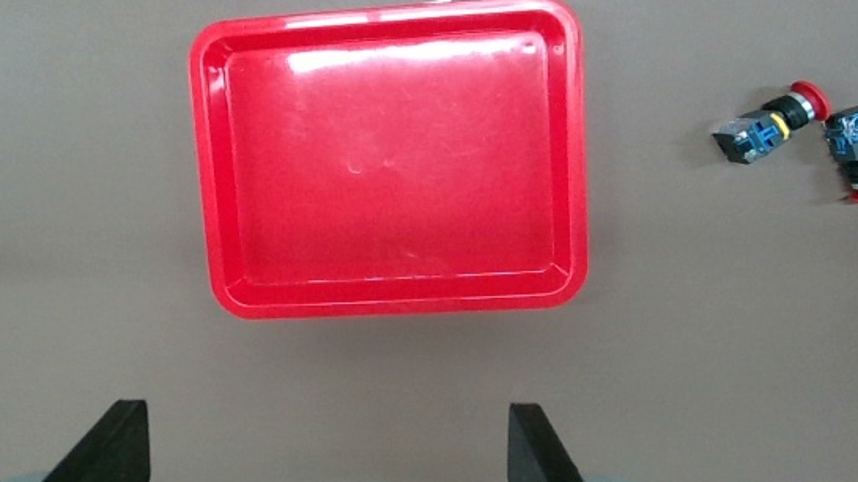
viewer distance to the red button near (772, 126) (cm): 48.8
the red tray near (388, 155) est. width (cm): 33.2
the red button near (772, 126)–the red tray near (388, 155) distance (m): 0.314
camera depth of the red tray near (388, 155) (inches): 21.5
